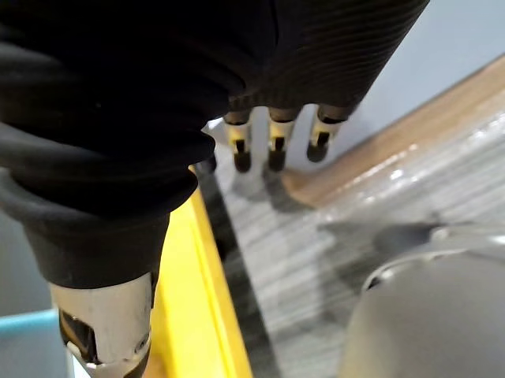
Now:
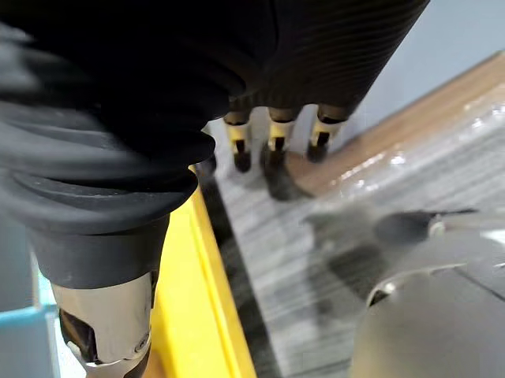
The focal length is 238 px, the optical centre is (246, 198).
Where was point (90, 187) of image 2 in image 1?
on the gripper
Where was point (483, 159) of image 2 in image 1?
[483, 170]
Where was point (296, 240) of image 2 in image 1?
[298, 251]
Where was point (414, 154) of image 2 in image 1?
[413, 166]
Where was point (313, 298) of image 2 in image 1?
[315, 310]
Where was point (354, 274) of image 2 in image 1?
[355, 286]
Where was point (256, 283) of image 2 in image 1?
[260, 294]
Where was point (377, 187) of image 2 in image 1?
[377, 199]
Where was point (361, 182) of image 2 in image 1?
[361, 194]
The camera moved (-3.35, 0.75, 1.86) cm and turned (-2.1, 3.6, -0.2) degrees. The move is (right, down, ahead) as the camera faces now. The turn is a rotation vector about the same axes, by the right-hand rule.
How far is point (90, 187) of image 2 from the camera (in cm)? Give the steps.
Match in image 1: it moves with the camera, so can't triangulate
Depth ≈ 5.4 cm
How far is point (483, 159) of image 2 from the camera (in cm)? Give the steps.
Match in image 1: (483, 170)
Lens distortion: small
Corrected for the turn = (483, 170) rotated by (2.1, -3.6, 0.2) degrees = (456, 164)
Shift in x = 456 - 483 = -27 px
Pixels from centre = 456 - 246 = 210 px
Depth = (focal length * move right - pixels from centre * move ahead) / shift = (238 * (-3.35) - 210 * 1.86) / (-27) = (-797.3 - 390.6) / (-27) = -1187.9 / (-27) = 44.0 cm
